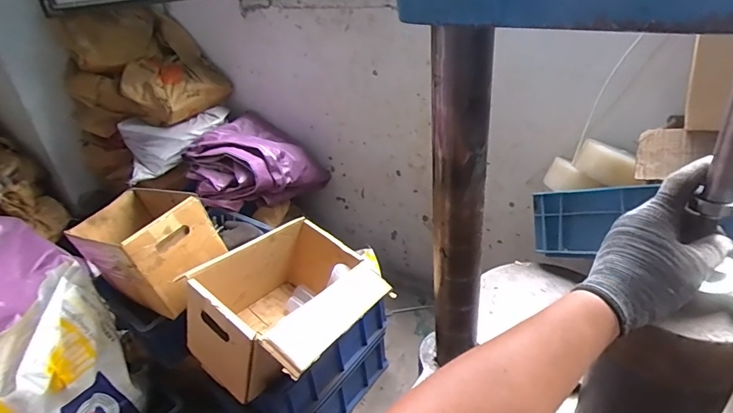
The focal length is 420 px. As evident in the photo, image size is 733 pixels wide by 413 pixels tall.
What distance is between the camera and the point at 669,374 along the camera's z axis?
0.398 meters

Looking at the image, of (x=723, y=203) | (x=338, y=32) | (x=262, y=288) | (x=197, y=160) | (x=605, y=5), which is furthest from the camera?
(x=197, y=160)

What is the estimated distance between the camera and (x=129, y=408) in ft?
3.062

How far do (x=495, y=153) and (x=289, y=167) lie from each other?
0.604 metres

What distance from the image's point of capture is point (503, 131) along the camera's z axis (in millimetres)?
1075

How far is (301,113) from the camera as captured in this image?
144.4cm

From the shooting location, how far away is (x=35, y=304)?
0.857 metres

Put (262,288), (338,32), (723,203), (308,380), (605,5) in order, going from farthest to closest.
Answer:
(338,32) → (262,288) → (308,380) → (723,203) → (605,5)

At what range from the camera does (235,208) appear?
1.265m

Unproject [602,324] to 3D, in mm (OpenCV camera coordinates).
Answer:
(193, 97, 348)

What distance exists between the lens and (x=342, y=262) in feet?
3.134

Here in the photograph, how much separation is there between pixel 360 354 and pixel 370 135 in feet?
2.122

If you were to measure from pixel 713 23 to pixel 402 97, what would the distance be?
38.36 inches

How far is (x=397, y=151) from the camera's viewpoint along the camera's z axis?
4.208 feet

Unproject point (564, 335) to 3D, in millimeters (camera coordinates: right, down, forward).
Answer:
(157, 102, 337)

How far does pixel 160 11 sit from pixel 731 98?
1.563 metres

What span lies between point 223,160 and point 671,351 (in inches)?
45.36

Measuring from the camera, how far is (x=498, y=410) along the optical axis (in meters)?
0.289

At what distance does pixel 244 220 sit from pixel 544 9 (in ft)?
3.492

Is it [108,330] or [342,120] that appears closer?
[108,330]

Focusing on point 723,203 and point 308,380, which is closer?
point 723,203

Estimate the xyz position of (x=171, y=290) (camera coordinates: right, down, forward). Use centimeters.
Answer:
(-39.8, 17.1, 86.7)

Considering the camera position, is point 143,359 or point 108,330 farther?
point 143,359
